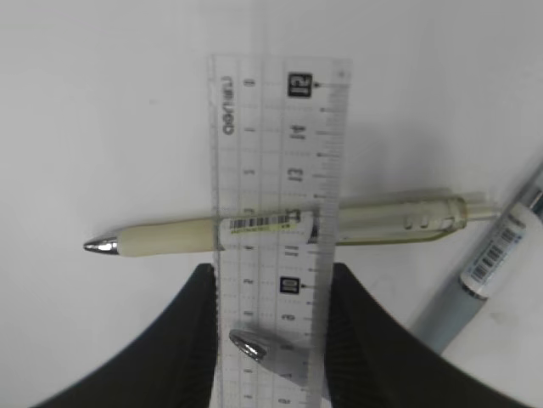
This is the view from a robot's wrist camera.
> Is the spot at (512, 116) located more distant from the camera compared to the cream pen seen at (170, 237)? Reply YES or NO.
NO.
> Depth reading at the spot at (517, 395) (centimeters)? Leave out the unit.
17
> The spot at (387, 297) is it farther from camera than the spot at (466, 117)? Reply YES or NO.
YES.
